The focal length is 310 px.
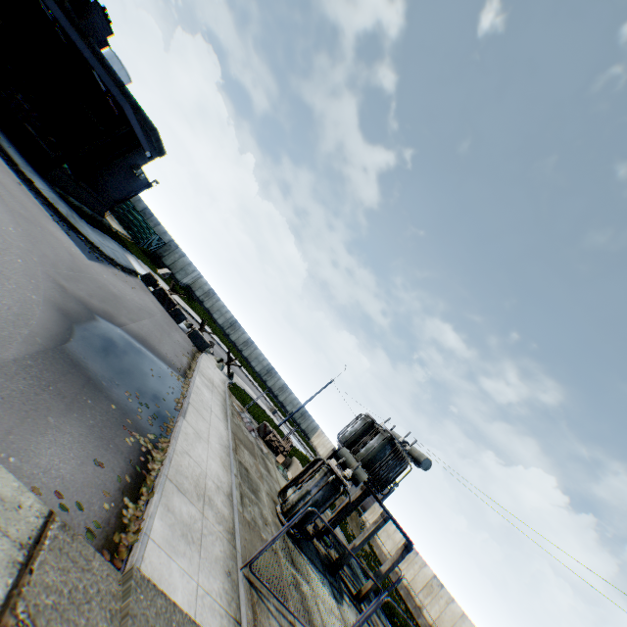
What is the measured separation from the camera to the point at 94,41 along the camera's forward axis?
22375 millimetres

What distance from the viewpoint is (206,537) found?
714cm

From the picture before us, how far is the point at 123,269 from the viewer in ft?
65.9

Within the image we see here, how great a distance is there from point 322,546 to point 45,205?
21.3 metres

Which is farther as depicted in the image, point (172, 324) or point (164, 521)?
point (172, 324)

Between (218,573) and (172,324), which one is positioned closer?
(218,573)

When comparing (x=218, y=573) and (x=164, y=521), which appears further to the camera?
(x=218, y=573)

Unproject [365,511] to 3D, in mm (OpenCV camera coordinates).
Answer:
(6552, 24798, 39188)

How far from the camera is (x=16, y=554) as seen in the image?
331 cm

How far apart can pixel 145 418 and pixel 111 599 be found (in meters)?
5.34

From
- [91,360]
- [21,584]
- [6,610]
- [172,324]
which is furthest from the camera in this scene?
[172,324]

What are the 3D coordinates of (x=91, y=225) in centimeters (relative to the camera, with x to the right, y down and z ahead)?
(-1441, -569, 2036)

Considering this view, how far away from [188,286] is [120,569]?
173 ft

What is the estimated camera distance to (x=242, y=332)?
56.4 metres

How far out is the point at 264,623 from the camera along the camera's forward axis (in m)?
6.84

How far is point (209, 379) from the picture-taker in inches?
753

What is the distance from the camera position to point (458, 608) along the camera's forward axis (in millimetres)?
25922

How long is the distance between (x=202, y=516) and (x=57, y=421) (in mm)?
3990

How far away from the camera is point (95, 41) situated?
22.4m

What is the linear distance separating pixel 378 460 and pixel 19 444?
17376mm

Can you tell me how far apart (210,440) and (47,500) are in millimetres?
7533

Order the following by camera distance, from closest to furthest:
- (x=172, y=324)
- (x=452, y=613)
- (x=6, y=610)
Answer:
(x=6, y=610) → (x=172, y=324) → (x=452, y=613)

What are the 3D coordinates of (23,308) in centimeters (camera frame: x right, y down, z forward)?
(-681, -13, 735)
